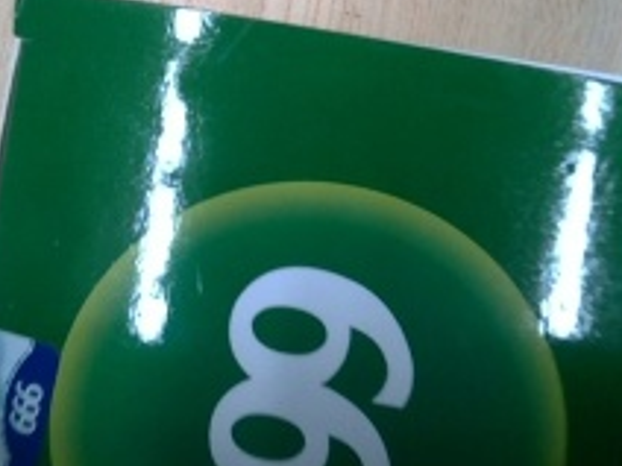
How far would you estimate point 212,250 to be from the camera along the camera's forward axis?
0.063m

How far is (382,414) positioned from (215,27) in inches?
1.64

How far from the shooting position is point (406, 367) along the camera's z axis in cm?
6.5

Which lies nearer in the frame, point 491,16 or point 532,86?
point 532,86

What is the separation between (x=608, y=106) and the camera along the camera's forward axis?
6.6 cm

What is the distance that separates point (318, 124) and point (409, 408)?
0.097 feet

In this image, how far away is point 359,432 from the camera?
2.54 inches

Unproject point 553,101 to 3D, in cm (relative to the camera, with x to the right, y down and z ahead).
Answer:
(2.3, -1.3, 6.6)

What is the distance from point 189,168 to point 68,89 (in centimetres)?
1.5

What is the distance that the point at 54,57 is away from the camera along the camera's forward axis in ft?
0.201

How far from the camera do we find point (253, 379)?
0.207ft

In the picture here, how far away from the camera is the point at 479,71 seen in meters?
0.065

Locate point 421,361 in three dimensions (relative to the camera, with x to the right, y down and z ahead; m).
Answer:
(0.011, 0.013, 0.065)

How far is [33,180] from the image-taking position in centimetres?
6.2

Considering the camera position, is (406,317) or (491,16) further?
(491,16)

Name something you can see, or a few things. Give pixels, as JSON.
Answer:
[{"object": "green box", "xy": [333, 356]}]
